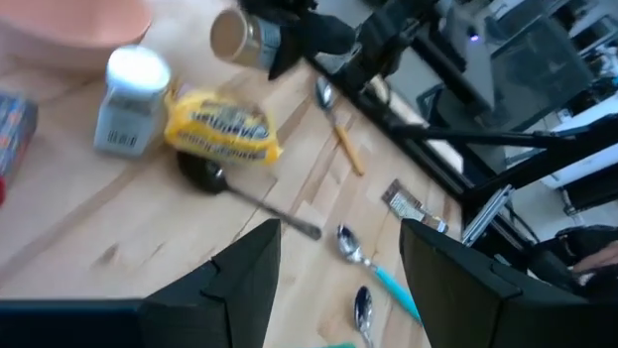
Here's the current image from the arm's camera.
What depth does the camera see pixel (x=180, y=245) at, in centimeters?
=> About 31.6 centimeters.
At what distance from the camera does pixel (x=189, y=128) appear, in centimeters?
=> Maybe 32.6 centimeters.
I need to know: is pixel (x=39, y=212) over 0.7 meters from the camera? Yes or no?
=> No.
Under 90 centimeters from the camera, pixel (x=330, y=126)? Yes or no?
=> Yes.
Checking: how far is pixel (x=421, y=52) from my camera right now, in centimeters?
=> It's roughly 99.5 centimeters from the lens.
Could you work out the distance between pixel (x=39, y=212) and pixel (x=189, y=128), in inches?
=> They're about 5.6 inches apart.
